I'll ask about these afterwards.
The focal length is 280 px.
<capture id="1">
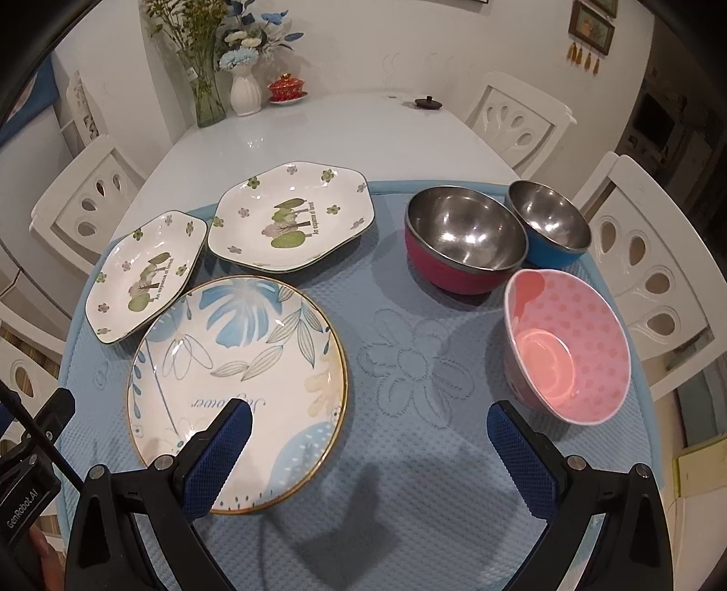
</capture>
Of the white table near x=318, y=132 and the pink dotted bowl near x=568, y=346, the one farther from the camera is the white table.
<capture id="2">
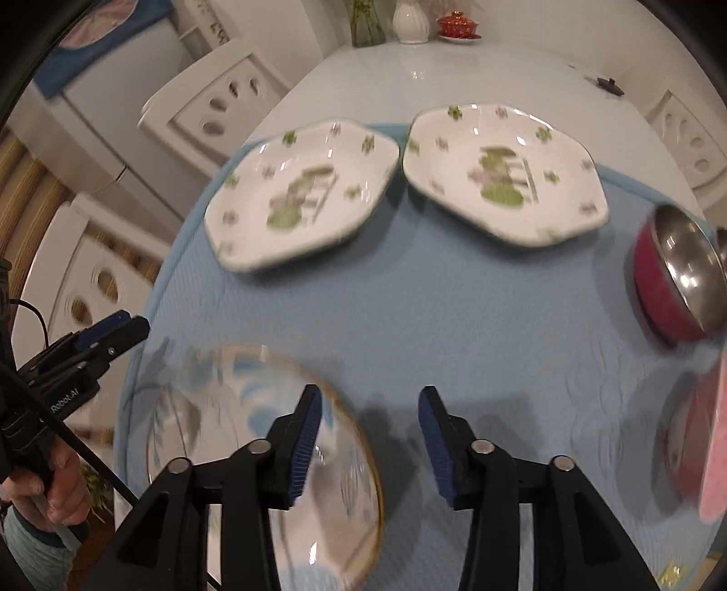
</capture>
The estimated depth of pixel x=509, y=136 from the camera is 20.0 centimeters.
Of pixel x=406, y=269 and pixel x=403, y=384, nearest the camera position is pixel x=403, y=384.
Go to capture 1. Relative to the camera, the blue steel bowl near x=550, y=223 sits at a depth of 26.7 centimeters.
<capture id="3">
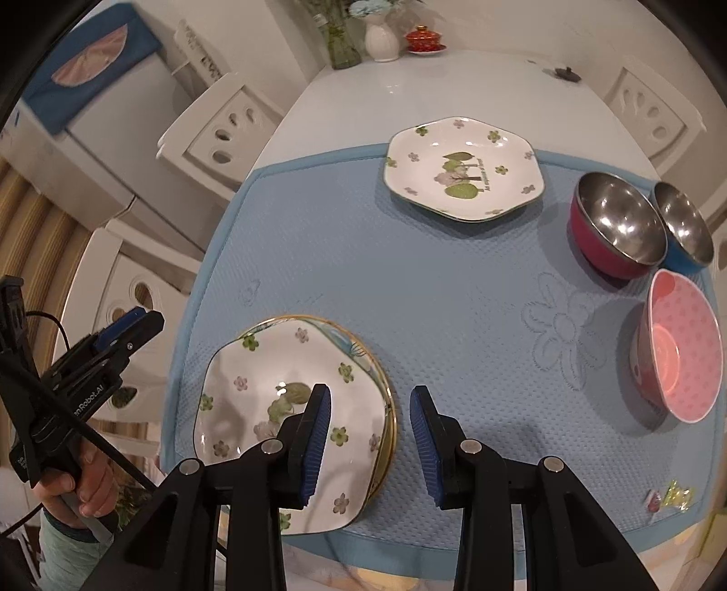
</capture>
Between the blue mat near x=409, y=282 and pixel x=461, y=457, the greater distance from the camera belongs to the blue mat near x=409, y=282.
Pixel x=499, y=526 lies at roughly 4.3 centimeters from the camera.
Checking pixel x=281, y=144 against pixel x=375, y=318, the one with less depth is pixel x=375, y=318.
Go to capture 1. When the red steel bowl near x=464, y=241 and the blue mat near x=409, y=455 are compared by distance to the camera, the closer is the blue mat.
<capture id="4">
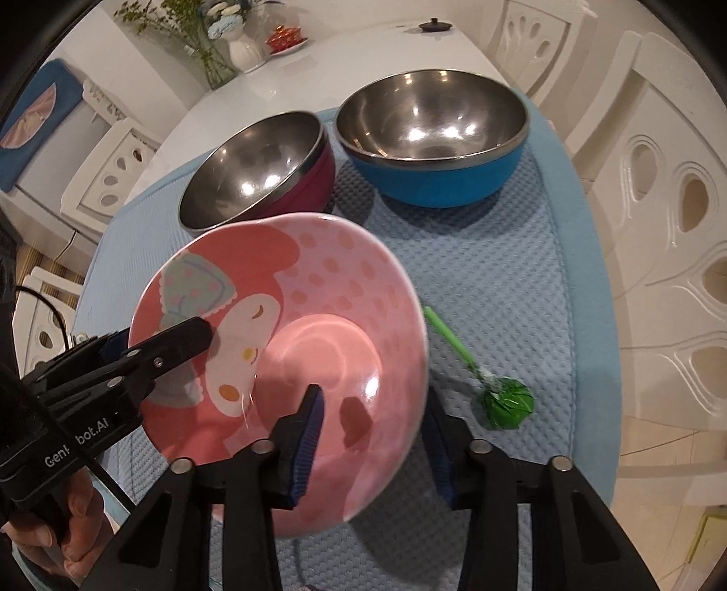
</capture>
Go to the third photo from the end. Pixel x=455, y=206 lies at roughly 15.8 centimeters from the camera.
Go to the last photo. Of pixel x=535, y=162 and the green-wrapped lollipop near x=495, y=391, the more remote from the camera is pixel x=535, y=162.
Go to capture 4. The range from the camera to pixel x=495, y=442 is 10.7 centimeters.
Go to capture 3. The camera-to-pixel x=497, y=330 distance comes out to 21.2 centimeters.
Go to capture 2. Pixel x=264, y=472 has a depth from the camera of 6.9 centimeters.
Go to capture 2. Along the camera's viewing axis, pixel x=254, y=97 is 39.8 centimeters out.
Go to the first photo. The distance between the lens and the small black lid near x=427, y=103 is 55.6 centimeters.
